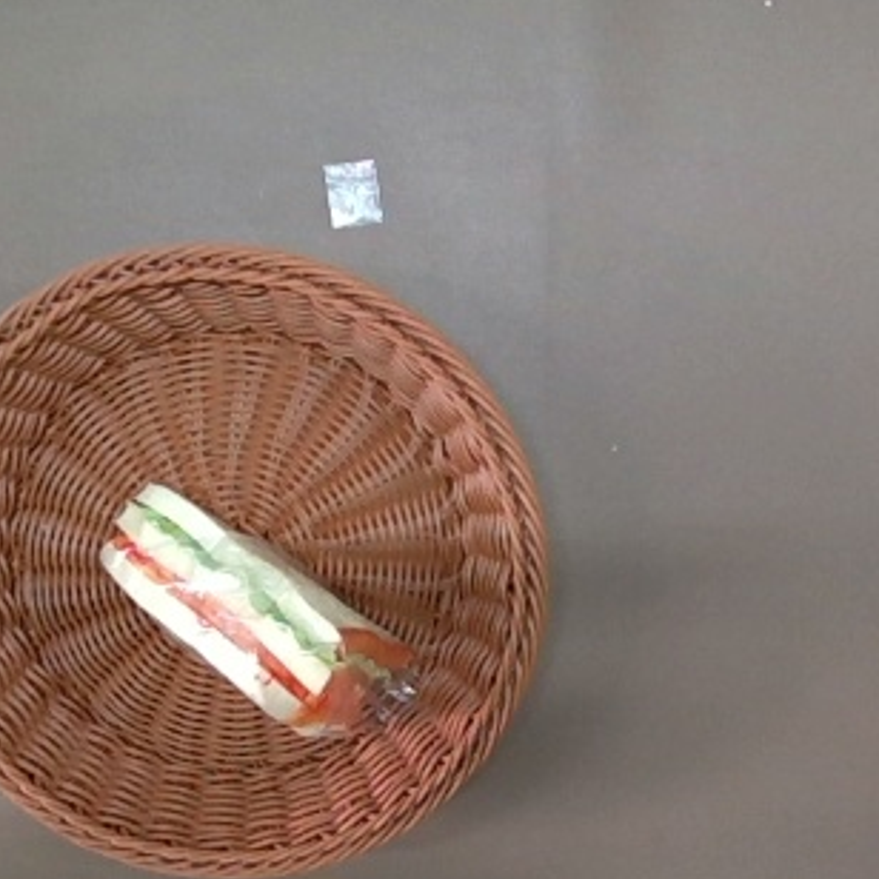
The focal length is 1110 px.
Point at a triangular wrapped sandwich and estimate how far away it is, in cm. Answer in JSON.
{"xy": [255, 609], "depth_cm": 46.2}
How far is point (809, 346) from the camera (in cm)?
55.3
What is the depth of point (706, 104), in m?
0.531
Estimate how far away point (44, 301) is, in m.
0.478
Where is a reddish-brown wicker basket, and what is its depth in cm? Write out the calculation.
Location: (9, 458)
Opposite edges: (218, 246), (218, 874)
Apparent size = 874 − 246 = 628 px
Real size ≈ 29.0 cm
Distance = focal length × real size / apparent size = 1110 × 29.0 / 628 = 51.3 cm
